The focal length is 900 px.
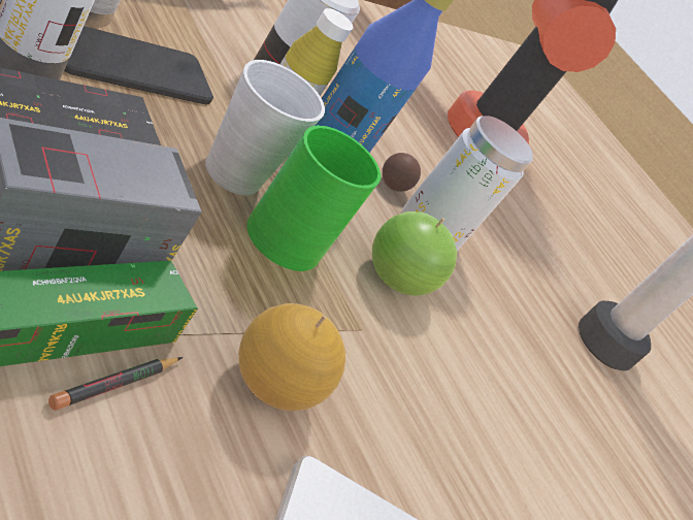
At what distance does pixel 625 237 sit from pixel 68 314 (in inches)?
32.64

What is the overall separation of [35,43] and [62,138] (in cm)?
14.9

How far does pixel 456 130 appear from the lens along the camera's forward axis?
1.11 meters

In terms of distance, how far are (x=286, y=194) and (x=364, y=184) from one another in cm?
7.0

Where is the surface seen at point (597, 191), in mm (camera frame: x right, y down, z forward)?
(340, -93, 1235)

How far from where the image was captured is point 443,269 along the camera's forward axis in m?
0.78

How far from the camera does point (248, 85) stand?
28.39 inches

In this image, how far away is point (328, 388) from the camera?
60.7cm

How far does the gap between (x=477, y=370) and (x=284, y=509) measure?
0.29 m

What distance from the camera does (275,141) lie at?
2.426 feet

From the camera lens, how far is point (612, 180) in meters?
1.29

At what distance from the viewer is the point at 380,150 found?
0.98m

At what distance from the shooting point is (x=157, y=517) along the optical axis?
1.711 ft

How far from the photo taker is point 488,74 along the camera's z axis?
1.32 meters

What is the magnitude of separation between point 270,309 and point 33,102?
0.701 feet

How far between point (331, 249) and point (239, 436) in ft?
0.82

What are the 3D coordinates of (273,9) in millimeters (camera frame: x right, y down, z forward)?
(-88, -301, 1085)

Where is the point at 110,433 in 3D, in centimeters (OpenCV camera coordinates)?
(-14.3, 10.5, 54.4)
